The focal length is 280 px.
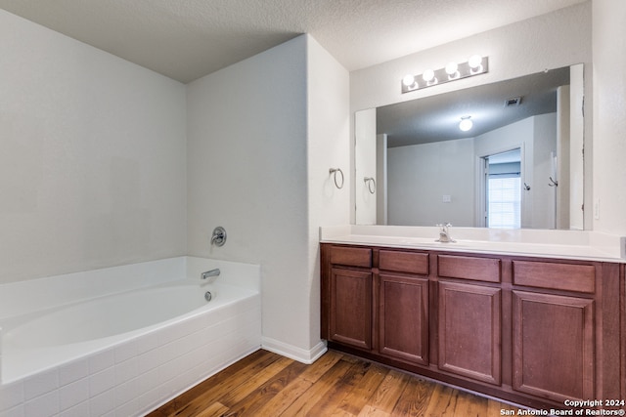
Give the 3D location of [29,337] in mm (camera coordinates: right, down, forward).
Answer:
(-1727, 787, 1706)

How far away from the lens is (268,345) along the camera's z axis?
2.28 metres

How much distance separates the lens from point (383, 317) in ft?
6.38

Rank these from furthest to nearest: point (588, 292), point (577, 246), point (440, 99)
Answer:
point (440, 99)
point (577, 246)
point (588, 292)

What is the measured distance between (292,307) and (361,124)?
170 centimetres

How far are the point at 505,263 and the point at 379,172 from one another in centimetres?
124

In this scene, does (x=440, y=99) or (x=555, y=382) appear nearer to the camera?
(x=555, y=382)

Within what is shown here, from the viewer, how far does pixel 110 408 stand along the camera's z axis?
1390mm

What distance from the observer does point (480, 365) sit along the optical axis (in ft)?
5.32

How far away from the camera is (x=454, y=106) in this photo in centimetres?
222

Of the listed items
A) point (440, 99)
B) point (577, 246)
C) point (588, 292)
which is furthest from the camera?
point (440, 99)

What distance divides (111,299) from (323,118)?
218 cm

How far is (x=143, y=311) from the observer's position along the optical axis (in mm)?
2328

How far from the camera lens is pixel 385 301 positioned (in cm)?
194

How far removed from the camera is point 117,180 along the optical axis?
7.76 feet

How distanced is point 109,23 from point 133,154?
0.99m

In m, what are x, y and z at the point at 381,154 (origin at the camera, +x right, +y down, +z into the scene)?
(0.62, -0.48, 2.51)

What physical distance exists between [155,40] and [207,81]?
1.99ft

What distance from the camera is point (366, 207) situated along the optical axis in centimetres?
256

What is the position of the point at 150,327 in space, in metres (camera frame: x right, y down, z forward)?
(-0.94, 0.69, 1.61)

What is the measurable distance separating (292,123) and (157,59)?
1.37 metres

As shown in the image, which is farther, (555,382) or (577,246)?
(577,246)

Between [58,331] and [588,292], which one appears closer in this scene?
[588,292]
